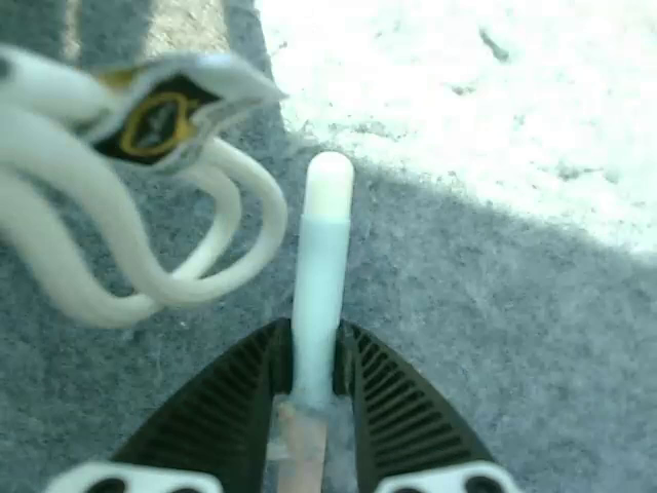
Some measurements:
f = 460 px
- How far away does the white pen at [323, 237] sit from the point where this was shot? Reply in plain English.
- The distance between the camera and the white pen at [323, 237] comes out to 0.120 m.
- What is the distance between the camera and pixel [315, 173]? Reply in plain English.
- Judging by eye, pixel [315, 173] is 0.118 m from the camera.
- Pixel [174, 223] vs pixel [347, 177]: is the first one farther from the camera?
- yes
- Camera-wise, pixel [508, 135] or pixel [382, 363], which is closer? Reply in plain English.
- Pixel [508, 135] and pixel [382, 363] differ in depth, and the closer of them is pixel [382, 363].
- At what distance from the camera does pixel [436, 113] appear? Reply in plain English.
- The depth at pixel [436, 113] is 0.159 m.
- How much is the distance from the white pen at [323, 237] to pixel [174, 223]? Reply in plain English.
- The distance separating the white pen at [323, 237] and pixel [174, 223] is roughly 0.078 m.
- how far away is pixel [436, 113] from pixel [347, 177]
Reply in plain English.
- The direct distance between pixel [347, 177] and pixel [436, 113] works out to 0.057 m.
